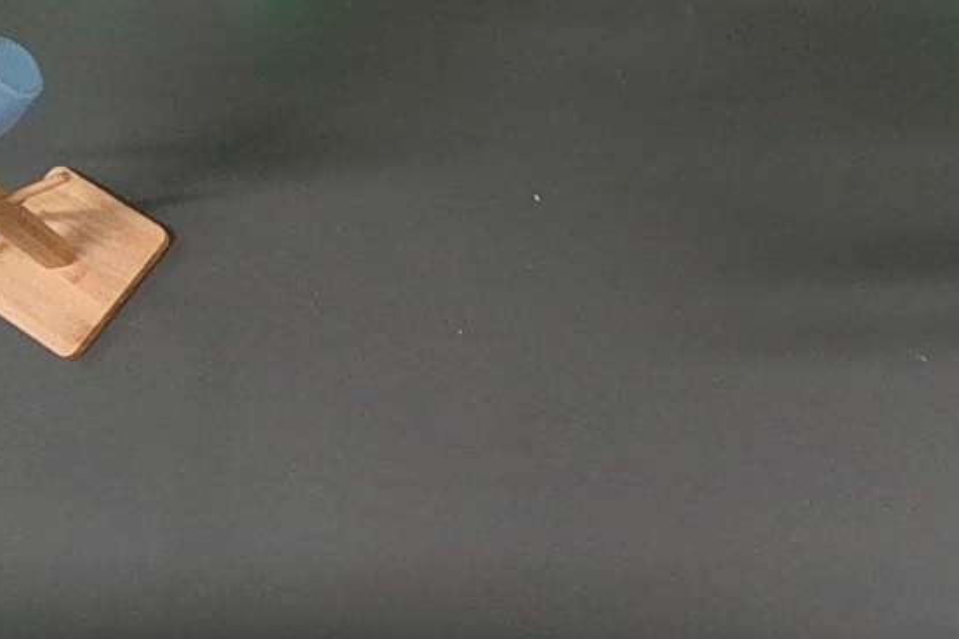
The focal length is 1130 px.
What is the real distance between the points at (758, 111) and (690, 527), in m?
0.433
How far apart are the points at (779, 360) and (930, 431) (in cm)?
15.3
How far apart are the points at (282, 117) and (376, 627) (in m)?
0.537
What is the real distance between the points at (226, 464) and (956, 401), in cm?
68.8
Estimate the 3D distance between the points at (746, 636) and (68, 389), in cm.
68.3
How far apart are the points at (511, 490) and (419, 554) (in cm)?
10.1
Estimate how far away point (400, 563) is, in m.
1.030
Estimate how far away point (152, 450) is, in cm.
107.1
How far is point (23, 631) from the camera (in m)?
1.016
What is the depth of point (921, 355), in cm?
107.7
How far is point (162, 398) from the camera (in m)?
1.088
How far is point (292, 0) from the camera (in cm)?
124.5
